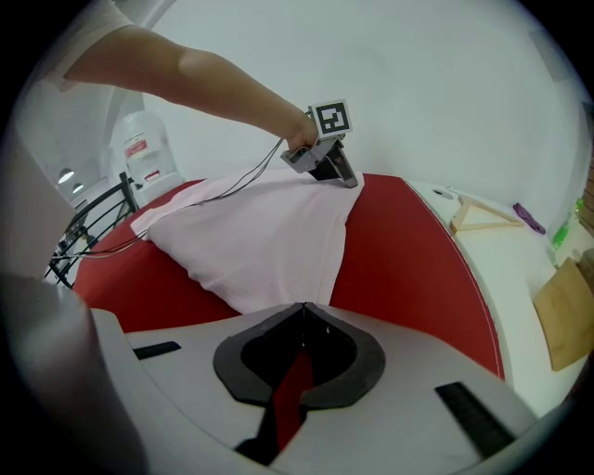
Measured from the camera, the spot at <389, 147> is 38 cm away.
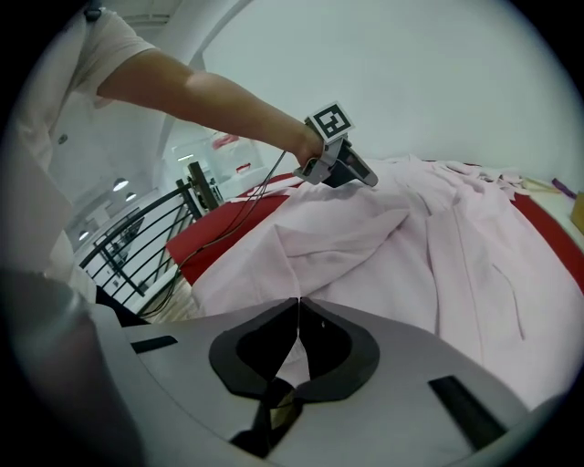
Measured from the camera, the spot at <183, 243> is 37 cm away.
